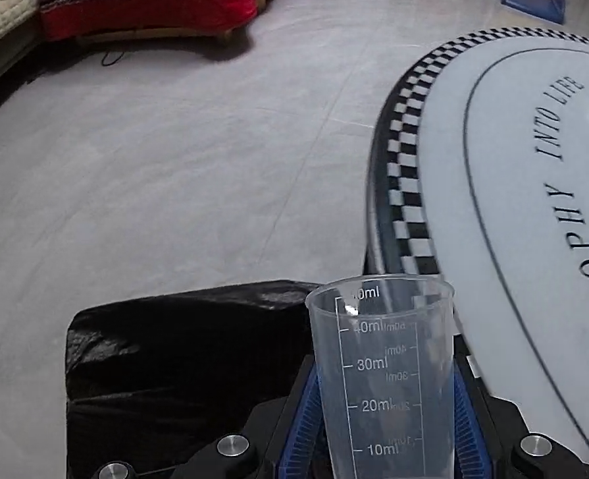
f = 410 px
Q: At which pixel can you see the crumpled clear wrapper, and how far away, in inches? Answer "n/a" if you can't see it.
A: n/a
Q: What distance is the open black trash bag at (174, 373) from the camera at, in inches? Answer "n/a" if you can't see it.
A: Roughly 17.4 in.
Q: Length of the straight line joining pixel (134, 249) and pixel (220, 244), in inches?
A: Close to 7.1 in.
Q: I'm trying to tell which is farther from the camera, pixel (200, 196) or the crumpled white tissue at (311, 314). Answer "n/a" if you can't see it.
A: n/a
